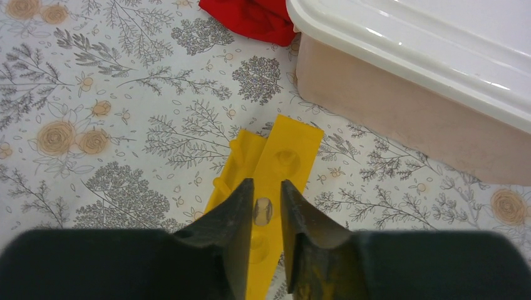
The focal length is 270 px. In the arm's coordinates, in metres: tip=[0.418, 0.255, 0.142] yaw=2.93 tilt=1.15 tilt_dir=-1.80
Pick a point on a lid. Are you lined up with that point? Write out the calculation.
Lid: pixel (452, 44)
Spot straight below the gripper: (265, 196)
Gap right in the picture ≈ 0.110 m
Gap up in the picture ≈ 0.082 m
Picture right, in the arm's axes = (cos(yaw), sin(yaw)) = (cos(2.93), sin(2.93)) = (-0.978, 0.210)
Picture up, in the arm's axes = (-sin(yaw), cos(yaw)) = (-0.210, -0.978)
Move = gap right × picture right + gap up × picture up = 0.110 × (-0.978, 0.210) + 0.082 × (-0.210, -0.978) = (-0.125, -0.057) m
Target = tip + move = (0.418, 0.255) + (-0.125, -0.057) = (0.293, 0.198) m
Distance to move = √((-0.125)² + (-0.057)²) = 0.137 m
Lined up (within 0.02 m)? 0.137 ≥ 0.02, so no
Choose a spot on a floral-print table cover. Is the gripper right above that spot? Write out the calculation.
Floral-print table cover: pixel (135, 84)
Spot straight below the gripper: (265, 196)
Gap right in the picture ≈ -0.147 m
Gap up in the picture ≈ 0.138 m
Picture right, in the arm's axes = (cos(yaw), sin(yaw)) = (cos(2.93), sin(2.93)) = (-0.978, 0.210)
Picture up, in the arm's axes = (-sin(yaw), cos(yaw)) = (-0.210, -0.978)
Move = gap right × picture right + gap up × picture up = -0.147 × (-0.978, 0.210) + 0.138 × (-0.210, -0.978) = (0.115, -0.166) m
Target = tip + move = (0.418, 0.255) + (0.115, -0.166) = (0.533, 0.089) m
Distance to move = √(0.115² + (-0.166)²) = 0.202 m
Lined up (within 0.02 m)? 0.202 ≥ 0.02, so no
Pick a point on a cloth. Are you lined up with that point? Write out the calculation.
Cloth: pixel (255, 18)
Spot straight below the gripper: (265, 196)
Gap right in the picture ≈ -0.009 m
Gap up in the picture ≈ 0.211 m
Picture right, in the arm's axes = (cos(yaw), sin(yaw)) = (cos(2.93), sin(2.93)) = (-0.978, 0.210)
Picture up, in the arm's axes = (-sin(yaw), cos(yaw)) = (-0.210, -0.978)
Move = gap right × picture right + gap up × picture up = -0.009 × (-0.978, 0.210) + 0.211 × (-0.210, -0.978) = (-0.036, -0.208) m
Target = tip + move = (0.418, 0.255) + (-0.036, -0.208) = (0.382, 0.047) m
Distance to move = √((-0.036)² + (-0.208)²) = 0.211 m
Lined up (within 0.02 m)? 0.211 ≥ 0.02, so no
